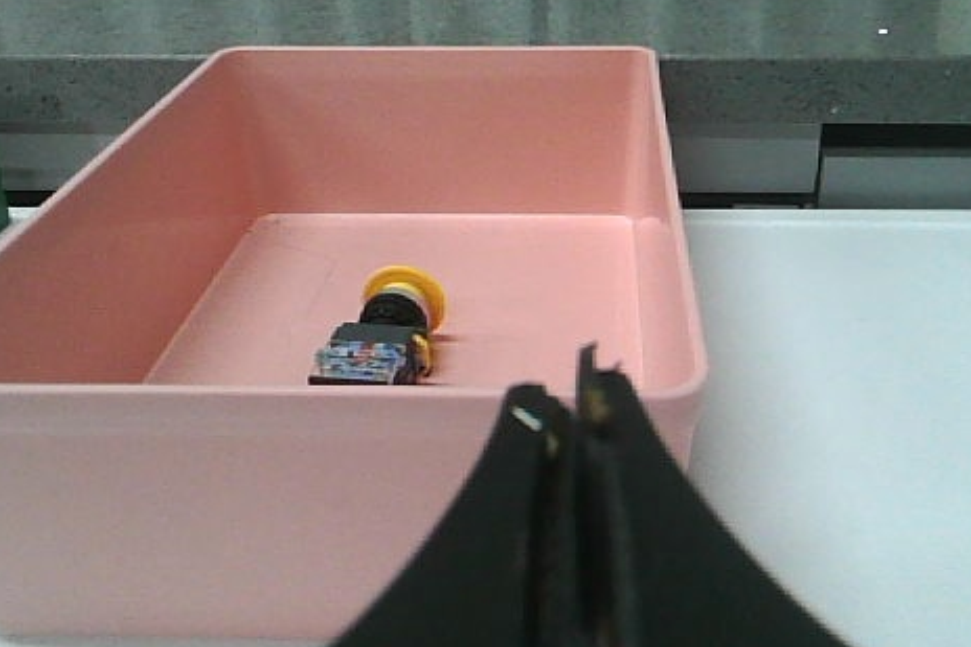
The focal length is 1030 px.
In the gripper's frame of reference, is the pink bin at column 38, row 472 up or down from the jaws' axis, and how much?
11.1 centimetres down.

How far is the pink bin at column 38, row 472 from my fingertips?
23.8 centimetres.

